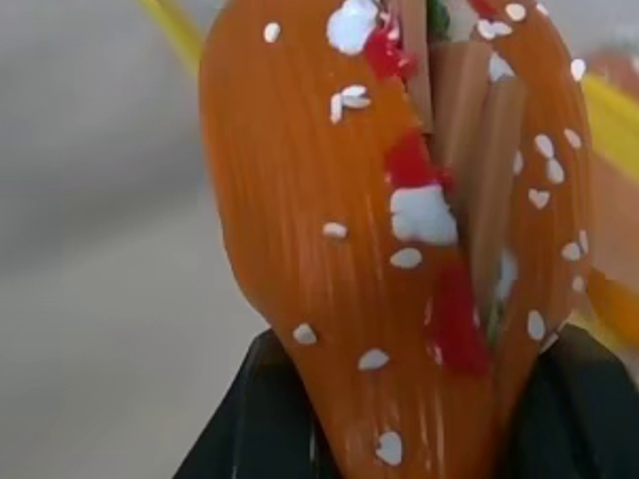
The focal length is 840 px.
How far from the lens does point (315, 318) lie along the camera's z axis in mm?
68

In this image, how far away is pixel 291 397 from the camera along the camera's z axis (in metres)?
0.07

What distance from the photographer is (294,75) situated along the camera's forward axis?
0.07m

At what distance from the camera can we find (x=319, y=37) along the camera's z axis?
7.4 cm

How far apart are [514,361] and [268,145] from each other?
28 millimetres

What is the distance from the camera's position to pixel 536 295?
0.07 metres

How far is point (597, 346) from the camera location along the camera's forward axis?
0.248 feet

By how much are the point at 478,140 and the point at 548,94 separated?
0.01m

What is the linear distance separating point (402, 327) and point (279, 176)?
0.02 metres

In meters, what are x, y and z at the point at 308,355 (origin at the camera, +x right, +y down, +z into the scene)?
(-0.001, 0.010, 0.069)

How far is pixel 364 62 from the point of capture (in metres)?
0.07

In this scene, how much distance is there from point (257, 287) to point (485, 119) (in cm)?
2.5

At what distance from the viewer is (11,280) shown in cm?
21.3

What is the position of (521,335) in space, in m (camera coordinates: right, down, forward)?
(0.017, 0.008, 0.070)

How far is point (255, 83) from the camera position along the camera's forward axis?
7.5cm

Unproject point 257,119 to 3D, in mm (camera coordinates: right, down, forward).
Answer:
(-5, -11, 74)

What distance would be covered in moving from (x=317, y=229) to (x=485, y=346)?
1.6 centimetres
